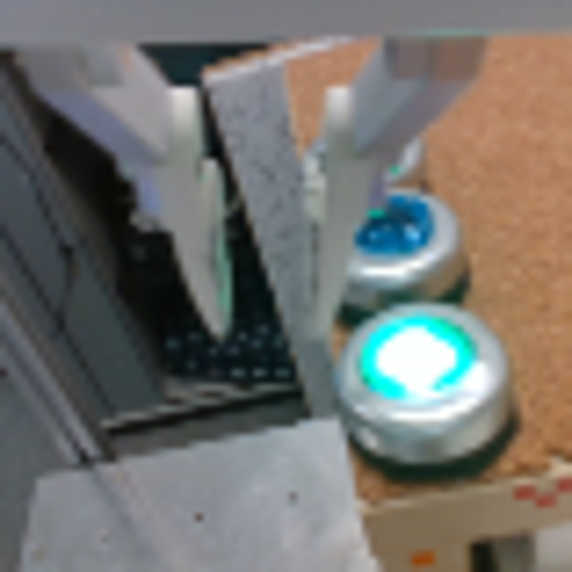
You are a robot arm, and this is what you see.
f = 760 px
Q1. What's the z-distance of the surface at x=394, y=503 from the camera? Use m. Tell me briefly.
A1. It's 0.30 meters away.

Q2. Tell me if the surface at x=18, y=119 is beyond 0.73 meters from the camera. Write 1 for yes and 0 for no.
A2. 1

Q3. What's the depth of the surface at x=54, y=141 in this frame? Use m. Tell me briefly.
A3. Its depth is about 1.53 meters.

